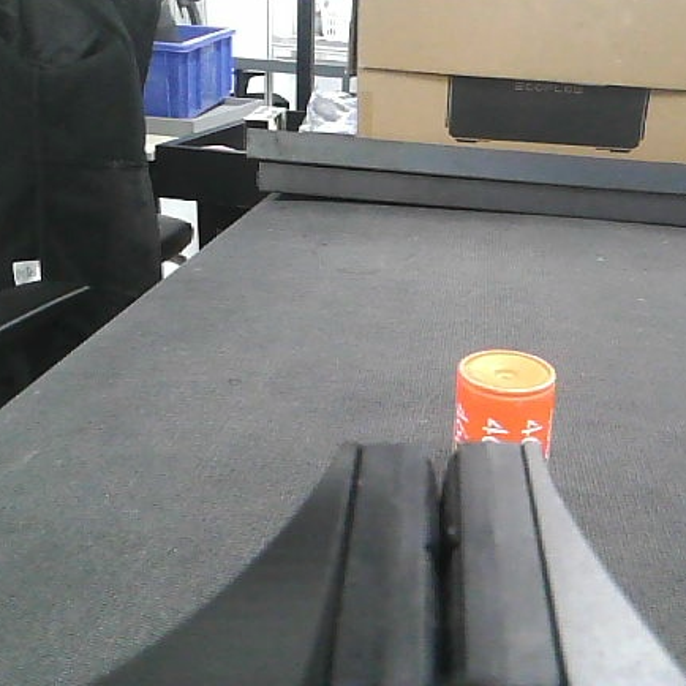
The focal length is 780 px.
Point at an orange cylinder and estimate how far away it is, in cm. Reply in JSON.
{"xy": [505, 405], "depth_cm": 33.5}
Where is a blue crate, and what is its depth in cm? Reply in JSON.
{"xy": [187, 71], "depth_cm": 151.0}
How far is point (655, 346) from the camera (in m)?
0.594
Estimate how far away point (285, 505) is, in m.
0.379
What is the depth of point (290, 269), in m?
0.716
